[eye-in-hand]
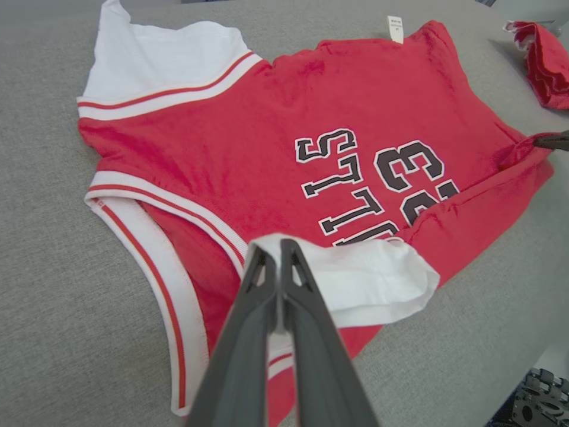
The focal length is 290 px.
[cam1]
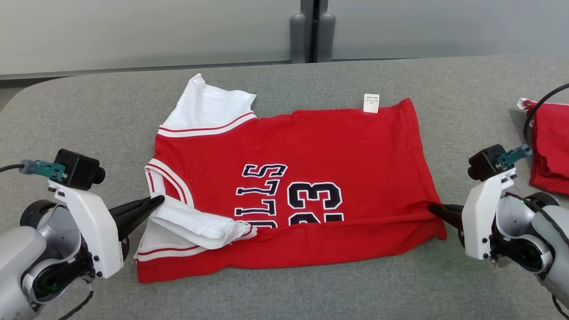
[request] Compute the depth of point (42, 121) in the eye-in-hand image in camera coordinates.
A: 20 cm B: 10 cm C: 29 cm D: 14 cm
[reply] A
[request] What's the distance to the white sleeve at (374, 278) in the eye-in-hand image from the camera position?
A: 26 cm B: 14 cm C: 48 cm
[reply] B
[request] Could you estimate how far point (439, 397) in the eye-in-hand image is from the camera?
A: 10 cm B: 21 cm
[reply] B
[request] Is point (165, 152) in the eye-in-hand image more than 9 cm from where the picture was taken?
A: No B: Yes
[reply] B
